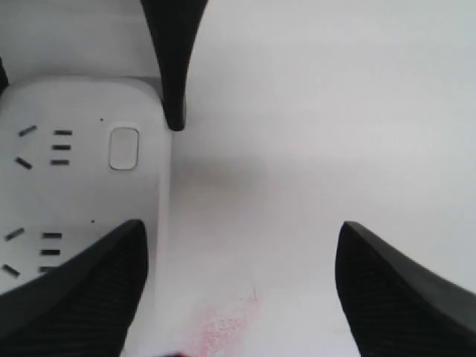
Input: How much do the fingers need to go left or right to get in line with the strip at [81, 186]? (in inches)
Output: 2.5 in left
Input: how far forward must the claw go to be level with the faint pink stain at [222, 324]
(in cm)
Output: 3.3 cm
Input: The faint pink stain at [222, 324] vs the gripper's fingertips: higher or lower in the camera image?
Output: lower
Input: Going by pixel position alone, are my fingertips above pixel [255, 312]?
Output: yes
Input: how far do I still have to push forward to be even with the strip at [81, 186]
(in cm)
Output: 3.5 cm
